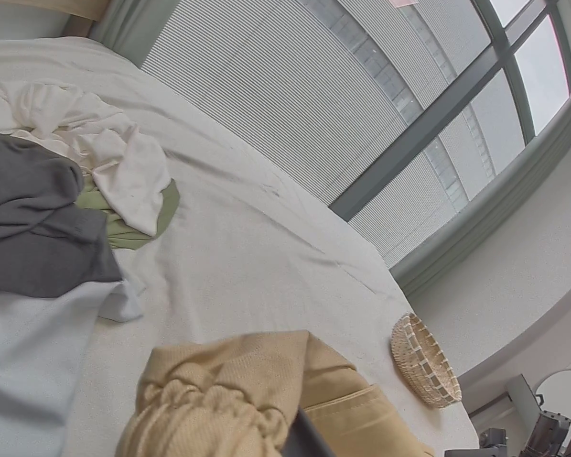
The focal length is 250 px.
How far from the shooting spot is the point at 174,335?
0.203 meters

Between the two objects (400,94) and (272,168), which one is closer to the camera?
(272,168)

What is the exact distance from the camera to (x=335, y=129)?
1.321 meters

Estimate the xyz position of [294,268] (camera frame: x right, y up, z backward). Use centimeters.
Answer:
(1.8, -7.9, -48.6)

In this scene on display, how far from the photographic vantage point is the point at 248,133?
121.3 centimetres

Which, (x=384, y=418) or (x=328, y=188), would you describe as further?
(x=328, y=188)

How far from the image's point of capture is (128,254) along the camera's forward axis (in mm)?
231

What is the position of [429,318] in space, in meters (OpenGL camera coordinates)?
(1.175, -0.687, -1.770)

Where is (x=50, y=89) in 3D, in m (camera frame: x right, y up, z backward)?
(-0.272, 0.179, -0.197)

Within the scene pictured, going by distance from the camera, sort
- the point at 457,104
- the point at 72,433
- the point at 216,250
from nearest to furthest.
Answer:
the point at 72,433
the point at 216,250
the point at 457,104

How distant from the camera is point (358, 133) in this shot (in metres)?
1.363

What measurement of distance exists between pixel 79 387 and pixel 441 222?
2075 mm

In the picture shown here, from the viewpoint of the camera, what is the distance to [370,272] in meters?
0.994

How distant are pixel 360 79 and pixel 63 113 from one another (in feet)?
4.433

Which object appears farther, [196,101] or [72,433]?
[196,101]

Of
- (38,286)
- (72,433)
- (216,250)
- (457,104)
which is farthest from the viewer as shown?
(457,104)

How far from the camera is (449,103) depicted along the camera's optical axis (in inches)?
49.58

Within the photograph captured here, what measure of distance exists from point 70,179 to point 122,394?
0.187 metres

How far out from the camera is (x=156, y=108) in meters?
0.568

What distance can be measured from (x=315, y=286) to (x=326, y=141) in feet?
3.447

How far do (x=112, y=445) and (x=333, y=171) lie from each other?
149.3cm

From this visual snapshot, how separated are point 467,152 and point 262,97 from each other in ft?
4.413

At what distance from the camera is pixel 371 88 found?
1.234 metres
